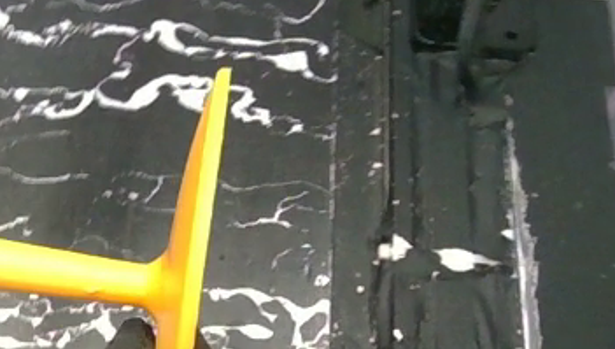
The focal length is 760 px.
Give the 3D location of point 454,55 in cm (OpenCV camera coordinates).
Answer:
(8.2, -6.7, 46.4)

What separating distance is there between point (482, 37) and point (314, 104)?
10.5cm

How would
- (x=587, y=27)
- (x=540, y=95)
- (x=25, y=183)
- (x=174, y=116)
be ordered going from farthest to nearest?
(x=587, y=27) > (x=540, y=95) > (x=174, y=116) > (x=25, y=183)

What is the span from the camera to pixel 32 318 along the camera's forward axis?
34.8cm

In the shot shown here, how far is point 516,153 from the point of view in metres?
0.43

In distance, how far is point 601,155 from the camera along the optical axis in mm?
439

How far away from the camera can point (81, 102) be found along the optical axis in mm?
416

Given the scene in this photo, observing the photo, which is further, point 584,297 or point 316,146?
point 316,146

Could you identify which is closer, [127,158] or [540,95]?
[127,158]

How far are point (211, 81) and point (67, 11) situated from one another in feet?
0.33

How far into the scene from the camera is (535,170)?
16.85 inches

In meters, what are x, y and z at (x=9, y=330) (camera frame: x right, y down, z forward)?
(-0.143, 0.075, 0.343)

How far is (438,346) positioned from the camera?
373 millimetres

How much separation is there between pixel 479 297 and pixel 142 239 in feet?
0.56

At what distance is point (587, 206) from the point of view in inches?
16.56

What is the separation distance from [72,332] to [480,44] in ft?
0.91

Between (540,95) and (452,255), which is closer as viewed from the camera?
(452,255)

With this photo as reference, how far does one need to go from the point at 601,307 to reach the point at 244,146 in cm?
19.4

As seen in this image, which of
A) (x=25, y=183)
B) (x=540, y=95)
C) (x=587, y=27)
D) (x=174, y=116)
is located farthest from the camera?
(x=587, y=27)

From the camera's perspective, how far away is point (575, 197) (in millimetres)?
422

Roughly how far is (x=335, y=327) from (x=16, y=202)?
17.5cm

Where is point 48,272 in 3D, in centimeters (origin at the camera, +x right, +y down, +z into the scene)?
(-4.3, 1.6, 11.9)

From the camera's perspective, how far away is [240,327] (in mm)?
361
